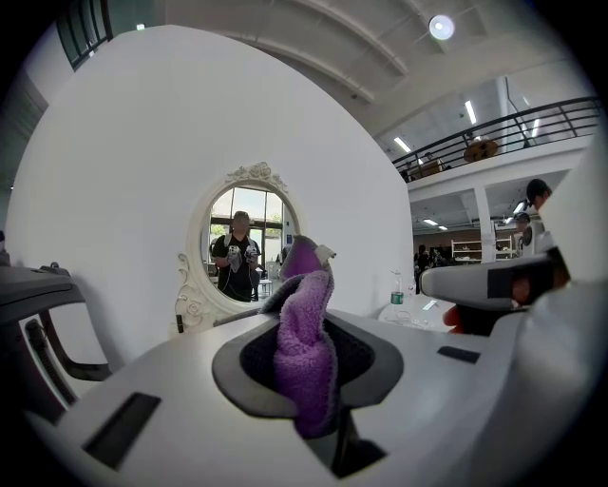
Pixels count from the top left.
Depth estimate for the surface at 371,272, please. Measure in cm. The surface at 371,272 sits about 100.3 cm away.
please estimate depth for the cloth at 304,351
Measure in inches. It's roughly 2.8 in from the lens.
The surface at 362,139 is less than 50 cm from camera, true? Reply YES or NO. NO
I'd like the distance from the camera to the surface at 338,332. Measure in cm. Depth: 7.8 cm.
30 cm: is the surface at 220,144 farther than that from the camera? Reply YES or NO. YES
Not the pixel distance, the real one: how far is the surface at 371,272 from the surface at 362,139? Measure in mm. ~1182 mm
